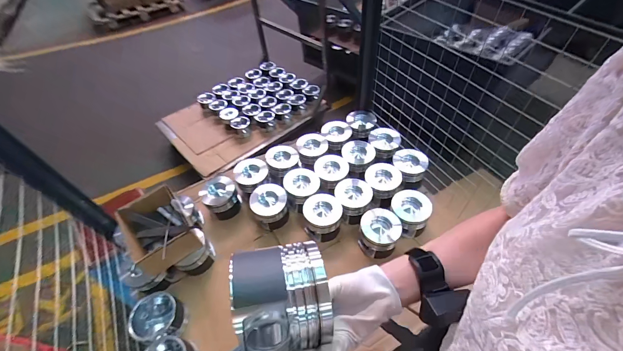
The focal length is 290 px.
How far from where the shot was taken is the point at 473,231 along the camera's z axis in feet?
1.330

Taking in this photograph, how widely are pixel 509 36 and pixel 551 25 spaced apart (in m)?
0.063

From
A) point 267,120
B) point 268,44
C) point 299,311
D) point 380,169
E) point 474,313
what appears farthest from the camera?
point 268,44

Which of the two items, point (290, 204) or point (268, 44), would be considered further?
point (268, 44)

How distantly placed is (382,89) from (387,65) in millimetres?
104

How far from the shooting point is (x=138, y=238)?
2.654 feet

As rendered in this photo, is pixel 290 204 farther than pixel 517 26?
Yes

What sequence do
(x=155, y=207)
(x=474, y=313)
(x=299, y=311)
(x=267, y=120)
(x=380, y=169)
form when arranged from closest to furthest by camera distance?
(x=474, y=313)
(x=299, y=311)
(x=155, y=207)
(x=380, y=169)
(x=267, y=120)

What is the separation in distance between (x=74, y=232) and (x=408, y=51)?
103.8cm

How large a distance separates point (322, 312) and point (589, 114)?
29.7cm

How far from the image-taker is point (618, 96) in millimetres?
207

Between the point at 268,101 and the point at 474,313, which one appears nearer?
the point at 474,313

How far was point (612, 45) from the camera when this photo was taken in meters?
0.458

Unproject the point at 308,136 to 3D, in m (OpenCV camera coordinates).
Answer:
(-0.012, -0.146, 1.086)

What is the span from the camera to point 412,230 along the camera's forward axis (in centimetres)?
86.9

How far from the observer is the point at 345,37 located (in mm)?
2102

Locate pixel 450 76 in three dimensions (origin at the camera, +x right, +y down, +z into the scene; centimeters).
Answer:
(36.1, -25.7, 74.9)

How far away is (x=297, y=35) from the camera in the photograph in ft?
6.230

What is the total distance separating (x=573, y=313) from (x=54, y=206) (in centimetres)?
100.2

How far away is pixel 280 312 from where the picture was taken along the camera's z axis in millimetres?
282

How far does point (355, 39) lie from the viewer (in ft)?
6.777

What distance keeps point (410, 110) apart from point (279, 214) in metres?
0.543

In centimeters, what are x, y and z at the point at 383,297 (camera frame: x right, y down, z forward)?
(9.1, 15.3, 36.5)
